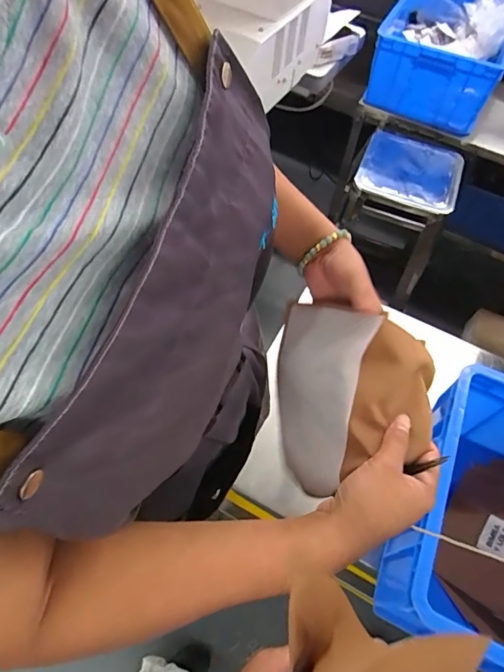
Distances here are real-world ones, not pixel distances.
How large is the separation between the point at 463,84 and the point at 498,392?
0.992 m

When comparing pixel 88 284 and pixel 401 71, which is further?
pixel 401 71

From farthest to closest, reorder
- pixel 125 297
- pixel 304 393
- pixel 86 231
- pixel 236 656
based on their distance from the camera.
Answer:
pixel 236 656, pixel 304 393, pixel 125 297, pixel 86 231

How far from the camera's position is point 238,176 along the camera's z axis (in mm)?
238

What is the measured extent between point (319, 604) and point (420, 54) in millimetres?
1366

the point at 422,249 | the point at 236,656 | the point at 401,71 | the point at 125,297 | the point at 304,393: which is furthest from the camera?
the point at 422,249

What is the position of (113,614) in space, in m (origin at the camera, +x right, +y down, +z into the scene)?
(-0.090, 0.182, 0.277)

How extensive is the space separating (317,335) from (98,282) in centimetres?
27.8

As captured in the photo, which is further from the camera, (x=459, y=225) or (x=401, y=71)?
(x=459, y=225)

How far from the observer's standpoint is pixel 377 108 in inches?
51.94

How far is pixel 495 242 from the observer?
1.541 m

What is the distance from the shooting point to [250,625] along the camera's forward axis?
1.075 meters

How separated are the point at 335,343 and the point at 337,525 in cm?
16.4

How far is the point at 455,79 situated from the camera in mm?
1187

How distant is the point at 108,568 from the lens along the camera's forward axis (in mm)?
289

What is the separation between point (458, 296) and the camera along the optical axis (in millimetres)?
1755

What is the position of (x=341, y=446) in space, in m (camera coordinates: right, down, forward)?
(0.079, 0.097, 0.373)

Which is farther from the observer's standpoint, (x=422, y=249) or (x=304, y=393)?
(x=422, y=249)

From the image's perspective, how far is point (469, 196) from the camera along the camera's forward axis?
1511 millimetres

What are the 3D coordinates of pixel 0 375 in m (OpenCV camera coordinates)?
(-0.094, 0.015, 0.158)

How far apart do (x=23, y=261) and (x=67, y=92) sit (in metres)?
0.069

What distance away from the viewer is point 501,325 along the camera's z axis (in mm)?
1541

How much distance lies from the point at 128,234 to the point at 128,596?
241 millimetres
